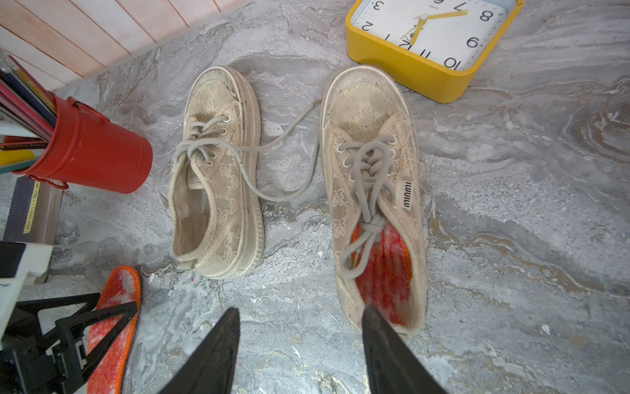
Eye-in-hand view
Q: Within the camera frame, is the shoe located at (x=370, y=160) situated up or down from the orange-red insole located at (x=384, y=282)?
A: Up
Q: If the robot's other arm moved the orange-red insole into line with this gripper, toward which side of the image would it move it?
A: Left
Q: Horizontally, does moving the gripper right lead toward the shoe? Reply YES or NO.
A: YES
